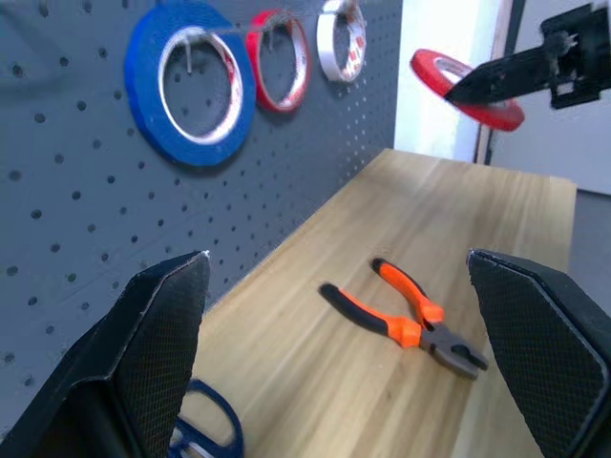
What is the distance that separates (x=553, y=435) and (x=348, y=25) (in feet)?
1.523

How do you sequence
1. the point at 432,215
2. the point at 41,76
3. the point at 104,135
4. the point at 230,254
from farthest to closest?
the point at 432,215, the point at 230,254, the point at 104,135, the point at 41,76

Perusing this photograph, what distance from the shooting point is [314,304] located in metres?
0.366

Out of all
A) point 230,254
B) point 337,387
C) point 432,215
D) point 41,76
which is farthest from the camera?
point 432,215

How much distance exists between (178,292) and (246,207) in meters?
0.317

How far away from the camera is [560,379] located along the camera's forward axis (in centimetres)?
6.4

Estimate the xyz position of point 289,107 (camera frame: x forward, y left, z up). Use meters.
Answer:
(0.375, 0.013, 0.123)

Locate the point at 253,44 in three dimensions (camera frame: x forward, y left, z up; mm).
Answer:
(312, 41, 155)

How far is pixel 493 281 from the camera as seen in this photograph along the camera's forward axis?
0.092 meters

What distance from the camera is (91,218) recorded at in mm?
252

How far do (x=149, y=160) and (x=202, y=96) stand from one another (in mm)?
67

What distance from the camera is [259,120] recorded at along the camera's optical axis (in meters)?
0.365

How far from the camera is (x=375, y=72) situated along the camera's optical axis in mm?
563

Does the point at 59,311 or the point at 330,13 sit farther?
the point at 330,13

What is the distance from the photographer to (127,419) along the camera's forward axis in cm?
6.0

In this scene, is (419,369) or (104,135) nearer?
(104,135)

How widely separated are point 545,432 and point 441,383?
244 mm

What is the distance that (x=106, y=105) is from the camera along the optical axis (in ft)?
0.790

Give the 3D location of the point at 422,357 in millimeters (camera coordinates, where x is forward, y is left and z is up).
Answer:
(312, -100, -107)

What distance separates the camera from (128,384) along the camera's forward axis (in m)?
0.061

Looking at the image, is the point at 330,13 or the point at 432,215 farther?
the point at 432,215

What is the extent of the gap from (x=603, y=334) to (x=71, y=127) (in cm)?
26.4

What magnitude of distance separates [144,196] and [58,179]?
6.1 centimetres
